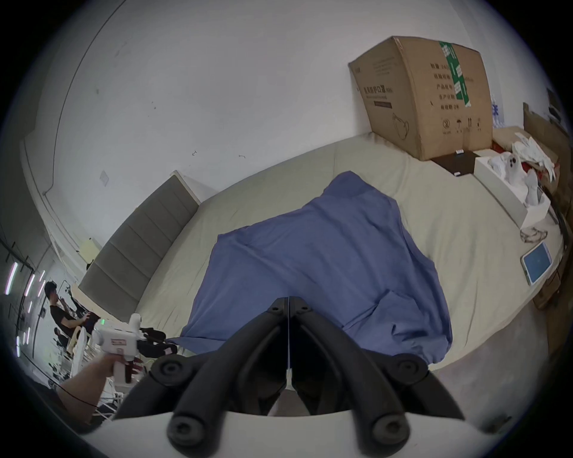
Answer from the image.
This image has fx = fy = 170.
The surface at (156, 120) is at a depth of 0.901 meters.
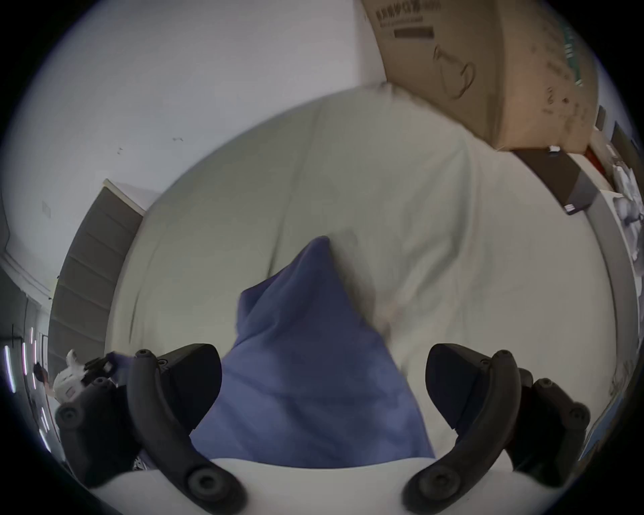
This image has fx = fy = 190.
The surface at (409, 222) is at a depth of 0.210 meters.
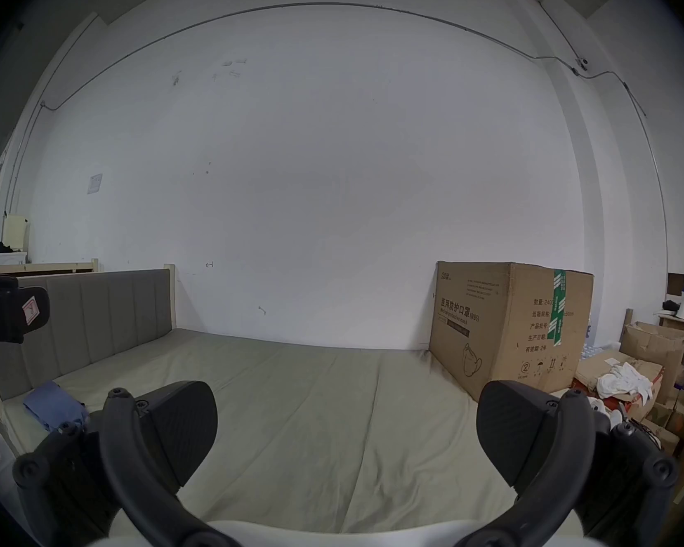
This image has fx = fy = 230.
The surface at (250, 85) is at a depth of 1.140 meters.
